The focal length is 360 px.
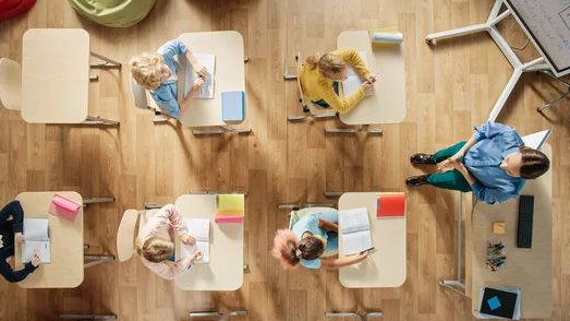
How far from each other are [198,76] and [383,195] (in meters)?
1.54

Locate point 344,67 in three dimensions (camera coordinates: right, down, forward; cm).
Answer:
(38, -60, 236)

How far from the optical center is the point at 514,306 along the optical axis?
8.37 ft

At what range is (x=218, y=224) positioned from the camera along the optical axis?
2.55m

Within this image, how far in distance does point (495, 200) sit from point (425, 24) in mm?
1735

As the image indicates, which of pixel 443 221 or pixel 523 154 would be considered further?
pixel 443 221

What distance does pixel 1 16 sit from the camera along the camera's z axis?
3165mm

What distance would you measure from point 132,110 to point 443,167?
2.61 metres

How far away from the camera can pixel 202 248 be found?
99.3 inches

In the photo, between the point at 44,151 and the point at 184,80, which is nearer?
the point at 184,80

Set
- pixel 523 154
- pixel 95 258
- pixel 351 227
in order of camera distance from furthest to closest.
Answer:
pixel 95 258, pixel 351 227, pixel 523 154

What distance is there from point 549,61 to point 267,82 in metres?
2.12

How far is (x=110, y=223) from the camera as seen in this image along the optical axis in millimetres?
3175

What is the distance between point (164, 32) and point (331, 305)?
2.84 meters

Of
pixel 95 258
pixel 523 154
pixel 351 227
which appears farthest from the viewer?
pixel 95 258

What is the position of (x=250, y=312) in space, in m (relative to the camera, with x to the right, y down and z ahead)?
(-0.31, 1.34, 3.15)

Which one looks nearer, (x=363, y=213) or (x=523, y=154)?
(x=523, y=154)

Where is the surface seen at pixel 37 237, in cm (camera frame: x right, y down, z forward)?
(-180, 56, 257)

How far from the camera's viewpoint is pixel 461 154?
2.52 m

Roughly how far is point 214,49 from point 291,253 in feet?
5.01

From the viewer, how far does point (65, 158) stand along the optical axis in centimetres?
321

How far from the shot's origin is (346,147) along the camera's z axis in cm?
324

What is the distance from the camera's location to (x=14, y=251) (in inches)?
103
